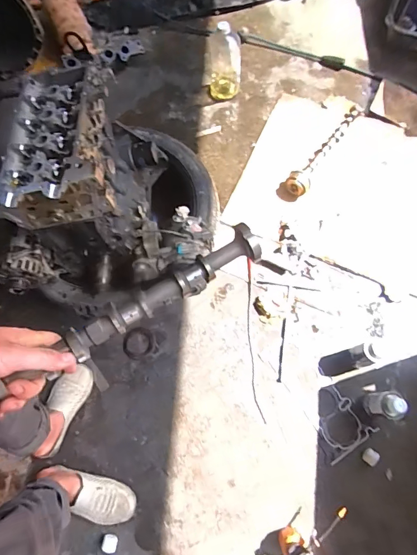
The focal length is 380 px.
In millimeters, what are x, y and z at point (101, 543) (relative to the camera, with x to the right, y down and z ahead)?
(-285, 709, 1008)

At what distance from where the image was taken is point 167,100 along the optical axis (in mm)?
1468

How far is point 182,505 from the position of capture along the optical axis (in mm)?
1025

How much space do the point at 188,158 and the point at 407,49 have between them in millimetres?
1157

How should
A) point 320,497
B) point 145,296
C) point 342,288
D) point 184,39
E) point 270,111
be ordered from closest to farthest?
point 145,296
point 320,497
point 342,288
point 270,111
point 184,39

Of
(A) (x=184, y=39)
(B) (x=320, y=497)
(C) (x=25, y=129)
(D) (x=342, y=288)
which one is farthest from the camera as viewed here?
(A) (x=184, y=39)

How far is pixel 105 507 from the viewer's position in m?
0.989

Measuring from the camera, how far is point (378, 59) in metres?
1.651

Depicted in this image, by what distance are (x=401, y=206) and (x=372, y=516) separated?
3.101 ft

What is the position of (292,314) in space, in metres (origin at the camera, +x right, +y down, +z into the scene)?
(0.262, 0.114, 1.177)

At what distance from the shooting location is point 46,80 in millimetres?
970

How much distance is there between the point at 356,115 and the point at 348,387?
95.5cm

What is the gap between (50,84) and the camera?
3.110 feet

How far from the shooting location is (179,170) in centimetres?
123.4

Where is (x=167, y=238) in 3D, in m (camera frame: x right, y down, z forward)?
(-0.107, -0.103, 0.989)

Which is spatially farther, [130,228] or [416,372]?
[416,372]

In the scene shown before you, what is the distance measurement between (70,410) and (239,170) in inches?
37.43

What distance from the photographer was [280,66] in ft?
4.902

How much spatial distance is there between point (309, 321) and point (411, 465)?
46.6 cm

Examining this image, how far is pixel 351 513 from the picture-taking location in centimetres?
101.5

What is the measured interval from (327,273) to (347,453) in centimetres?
52.6

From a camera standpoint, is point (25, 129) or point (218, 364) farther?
point (218, 364)

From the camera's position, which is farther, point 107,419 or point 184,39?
point 184,39
